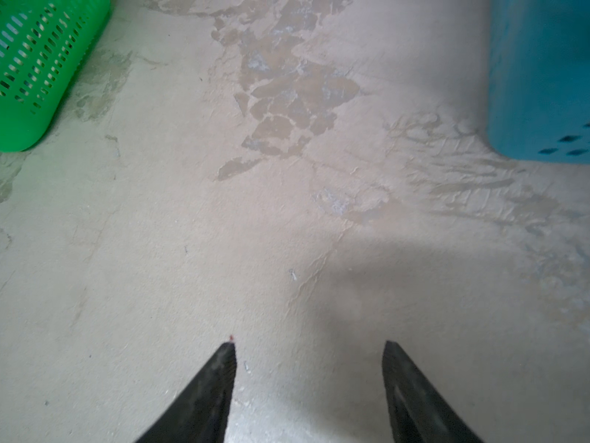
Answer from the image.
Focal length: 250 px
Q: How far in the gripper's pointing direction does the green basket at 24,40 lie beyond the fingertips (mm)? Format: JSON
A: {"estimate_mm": 192}
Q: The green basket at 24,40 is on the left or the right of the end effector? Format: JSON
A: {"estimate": "left"}
